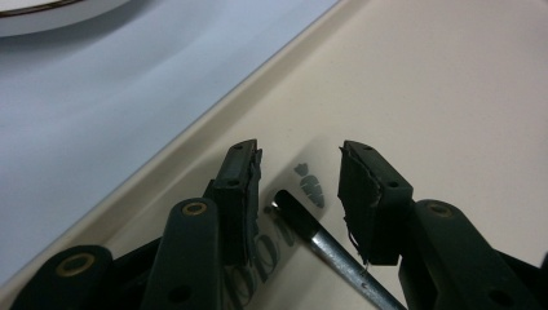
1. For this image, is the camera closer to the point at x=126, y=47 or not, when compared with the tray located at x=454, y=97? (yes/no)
yes
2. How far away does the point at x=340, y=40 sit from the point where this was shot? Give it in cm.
Looks like 14.9 centimetres.
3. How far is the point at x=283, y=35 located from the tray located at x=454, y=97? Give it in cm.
Roughly 10.1 centimetres in a straight line.
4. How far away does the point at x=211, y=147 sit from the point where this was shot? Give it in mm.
The depth is 112 millimetres.
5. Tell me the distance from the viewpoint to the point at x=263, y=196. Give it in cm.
Its depth is about 11.1 centimetres.
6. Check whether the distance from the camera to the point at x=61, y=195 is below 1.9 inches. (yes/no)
no
